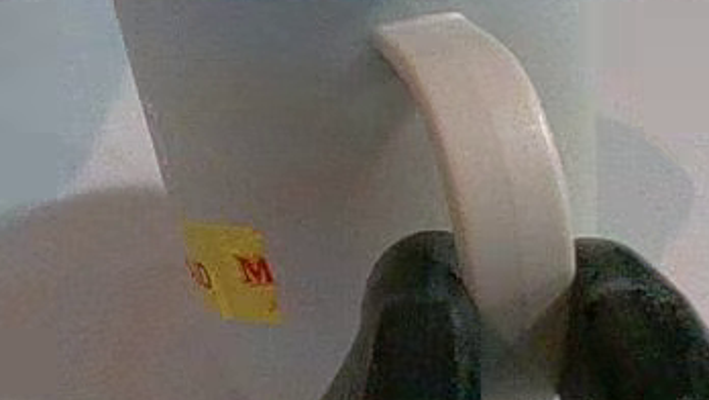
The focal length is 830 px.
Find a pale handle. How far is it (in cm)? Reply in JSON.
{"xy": [492, 178], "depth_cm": 8.1}
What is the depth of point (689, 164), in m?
0.224
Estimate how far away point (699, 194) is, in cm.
21.3
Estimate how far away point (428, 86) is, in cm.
8.9
